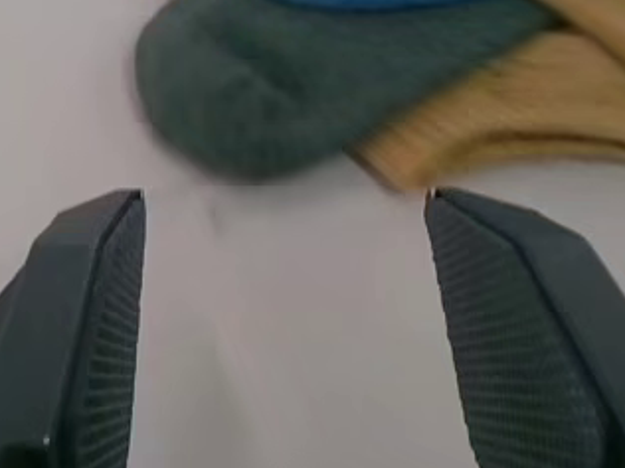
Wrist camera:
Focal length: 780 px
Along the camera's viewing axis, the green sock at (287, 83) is 197 millimeters out.
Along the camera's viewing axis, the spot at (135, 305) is 92 millimeters out.
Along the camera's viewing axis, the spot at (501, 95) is 202 millimeters out.
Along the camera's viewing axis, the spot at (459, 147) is 195 millimeters out.
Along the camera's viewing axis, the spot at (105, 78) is 220 millimeters out.
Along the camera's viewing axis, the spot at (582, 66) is 209 millimeters out.
